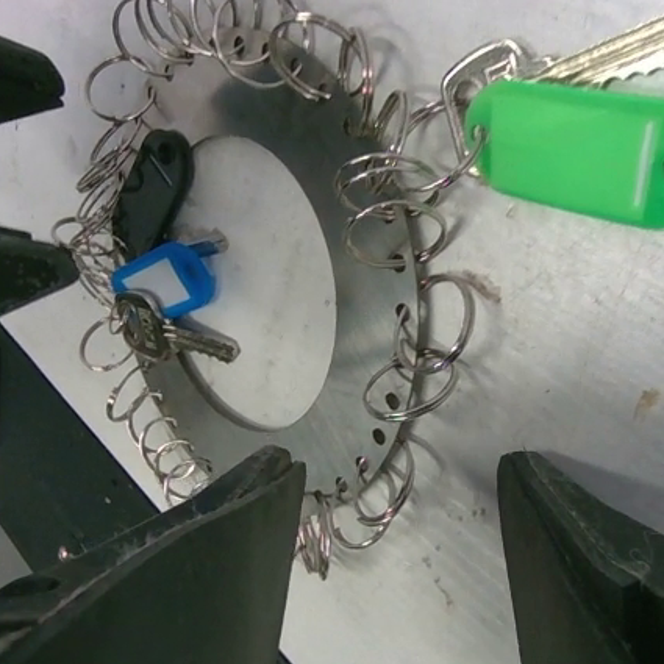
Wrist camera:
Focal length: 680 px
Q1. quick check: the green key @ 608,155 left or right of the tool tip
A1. right

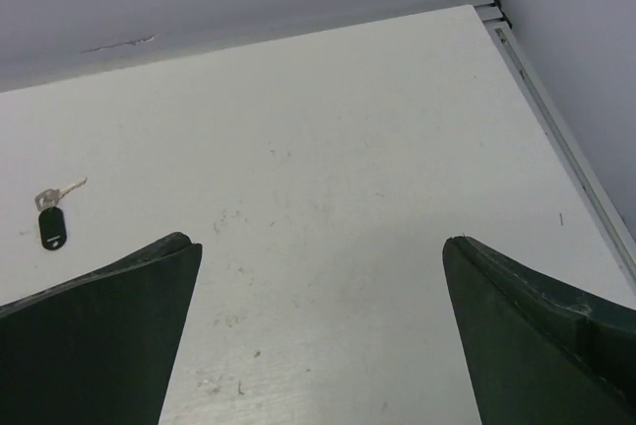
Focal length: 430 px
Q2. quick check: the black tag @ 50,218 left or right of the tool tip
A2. left

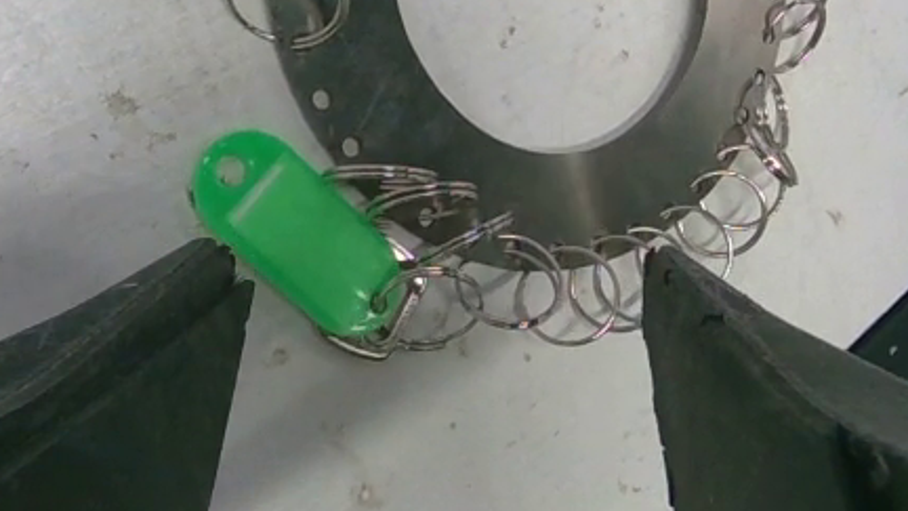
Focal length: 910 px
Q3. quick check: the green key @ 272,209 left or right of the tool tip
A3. left

